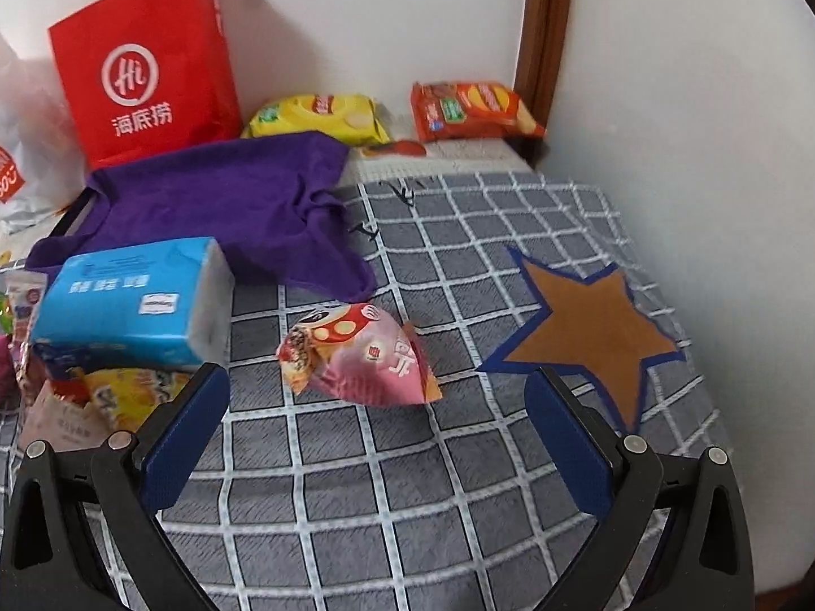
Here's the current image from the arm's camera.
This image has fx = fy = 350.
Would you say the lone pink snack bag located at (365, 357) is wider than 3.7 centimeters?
yes
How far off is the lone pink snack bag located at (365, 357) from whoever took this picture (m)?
0.169 meters
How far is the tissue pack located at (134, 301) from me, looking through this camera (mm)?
178 millimeters
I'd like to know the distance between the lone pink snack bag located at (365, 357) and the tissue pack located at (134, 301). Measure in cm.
14.7 centimeters
